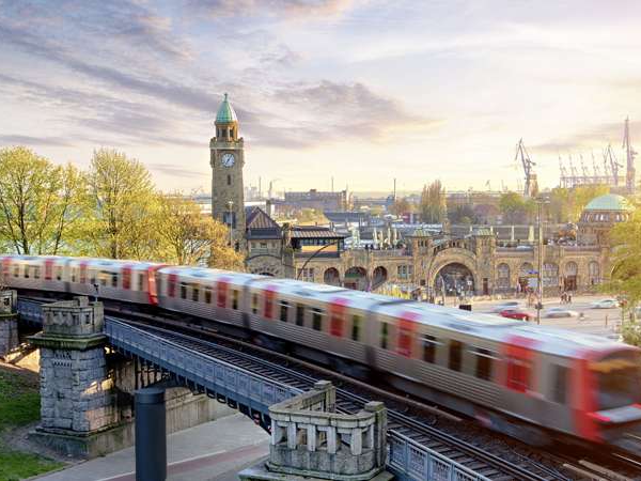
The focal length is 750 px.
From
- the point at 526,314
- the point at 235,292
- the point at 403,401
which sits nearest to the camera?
the point at 403,401

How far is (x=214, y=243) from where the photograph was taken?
6231cm

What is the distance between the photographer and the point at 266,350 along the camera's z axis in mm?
31017

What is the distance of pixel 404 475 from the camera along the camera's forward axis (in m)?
17.4

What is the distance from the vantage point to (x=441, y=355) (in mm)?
20597

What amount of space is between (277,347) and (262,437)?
42.2 feet

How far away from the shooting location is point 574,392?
54.2 ft

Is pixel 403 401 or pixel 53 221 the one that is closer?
pixel 403 401

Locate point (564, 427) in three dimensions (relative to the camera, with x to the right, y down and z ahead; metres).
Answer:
(5.54, 4.24, 16.69)

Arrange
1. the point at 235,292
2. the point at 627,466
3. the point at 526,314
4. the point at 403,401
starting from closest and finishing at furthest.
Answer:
the point at 627,466 < the point at 403,401 < the point at 235,292 < the point at 526,314

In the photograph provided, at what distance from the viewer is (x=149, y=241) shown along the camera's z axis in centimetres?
6110

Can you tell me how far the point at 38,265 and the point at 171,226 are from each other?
14.8 m

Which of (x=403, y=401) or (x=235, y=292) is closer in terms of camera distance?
(x=403, y=401)

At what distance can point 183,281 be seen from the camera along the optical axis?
120ft

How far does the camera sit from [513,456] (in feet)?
58.0

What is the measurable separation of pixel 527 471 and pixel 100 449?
2712cm

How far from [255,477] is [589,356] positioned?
8.37 meters

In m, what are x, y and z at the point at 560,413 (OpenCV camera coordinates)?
(5.46, 3.94, 16.75)

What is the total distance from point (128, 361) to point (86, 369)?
263 centimetres

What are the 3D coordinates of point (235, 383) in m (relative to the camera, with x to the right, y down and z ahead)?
(-2.82, 4.77, 25.41)

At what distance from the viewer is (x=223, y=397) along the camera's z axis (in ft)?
91.5

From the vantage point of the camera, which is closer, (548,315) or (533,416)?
(533,416)

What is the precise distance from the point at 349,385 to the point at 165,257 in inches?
1507
